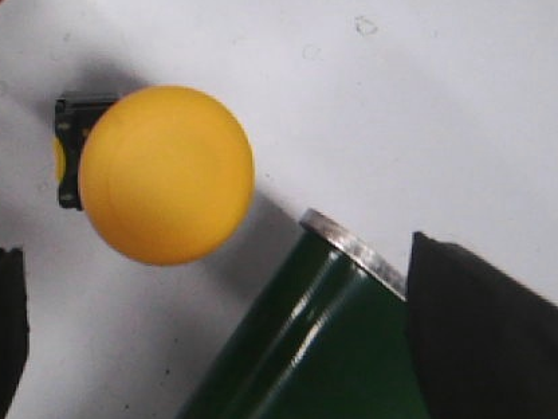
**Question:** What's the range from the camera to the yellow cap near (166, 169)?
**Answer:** I'd estimate 0.141 m.

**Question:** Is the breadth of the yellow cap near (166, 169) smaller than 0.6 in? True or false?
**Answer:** false

